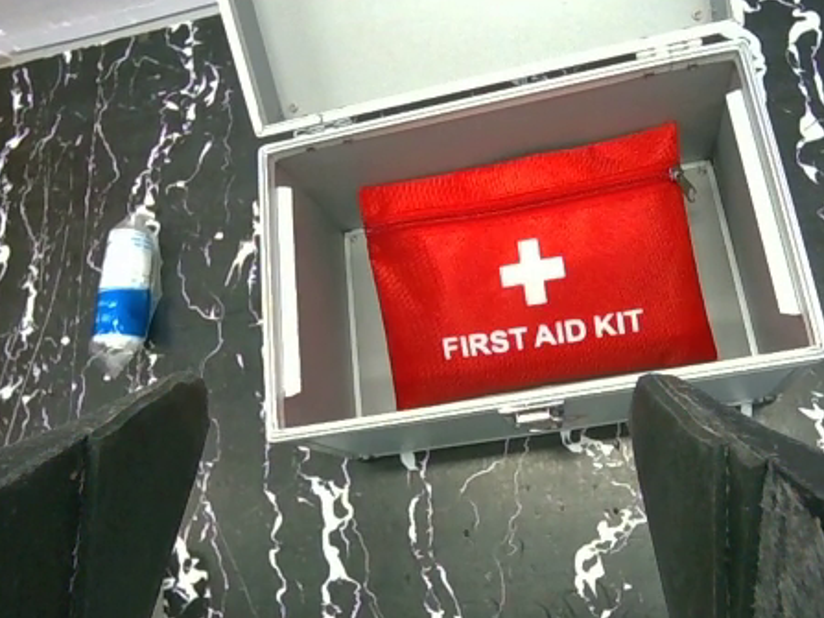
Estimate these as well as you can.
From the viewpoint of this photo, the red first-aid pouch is 40.9 centimetres away.
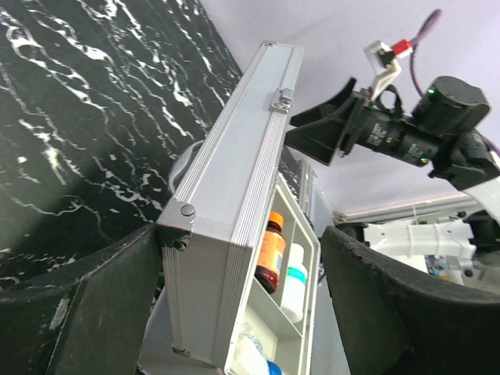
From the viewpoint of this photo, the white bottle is 38.6 centimetres away.
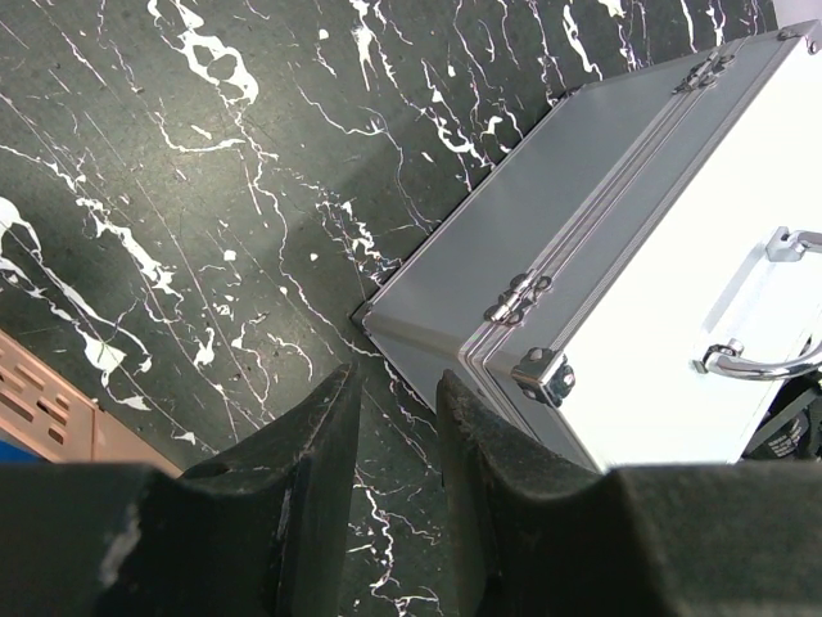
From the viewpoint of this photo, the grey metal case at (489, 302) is 23.9 centimetres away.
